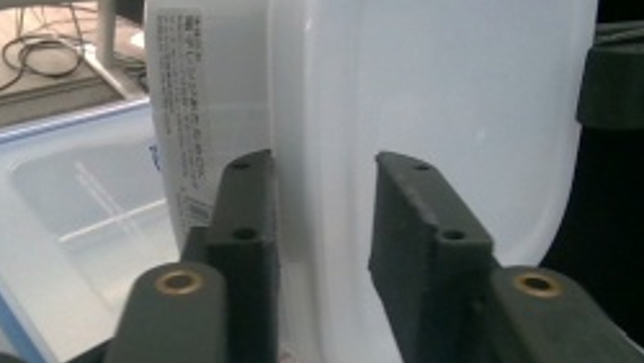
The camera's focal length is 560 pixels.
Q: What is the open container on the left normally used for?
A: Storage
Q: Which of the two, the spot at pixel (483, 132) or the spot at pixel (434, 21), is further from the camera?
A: The spot at pixel (483, 132).
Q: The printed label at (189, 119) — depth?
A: Approximately 15.4 cm.
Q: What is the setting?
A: Indoors, with cables on the floor
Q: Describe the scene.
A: Two dark gripper fingers with brass-coloured inserts are positioned around the edge of a translucent white plastic object with printed text on its side. A pale, clear-looking container with a blue rim sits to the left. Dark cables lie on the floor in the background.
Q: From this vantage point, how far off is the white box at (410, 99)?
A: Approximately 14.8 cm.
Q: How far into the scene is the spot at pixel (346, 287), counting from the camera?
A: Approximately 13.1 cm.
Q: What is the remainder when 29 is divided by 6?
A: The remainder is 5.
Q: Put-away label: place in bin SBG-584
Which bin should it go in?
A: Bin SBG-584
